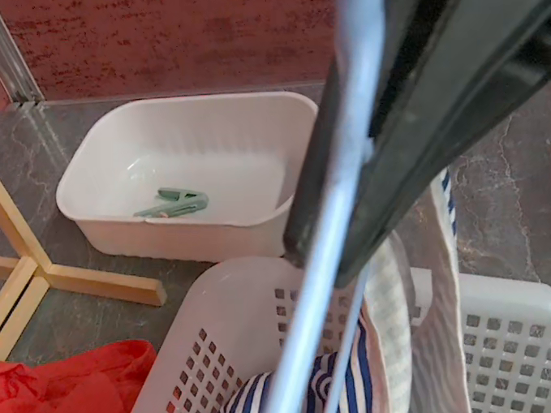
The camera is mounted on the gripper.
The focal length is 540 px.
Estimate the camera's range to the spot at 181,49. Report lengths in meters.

0.773 metres from the camera.

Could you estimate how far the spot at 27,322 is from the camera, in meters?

0.496 metres, roughly.

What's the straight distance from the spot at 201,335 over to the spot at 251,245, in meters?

My estimate is 0.134 metres.

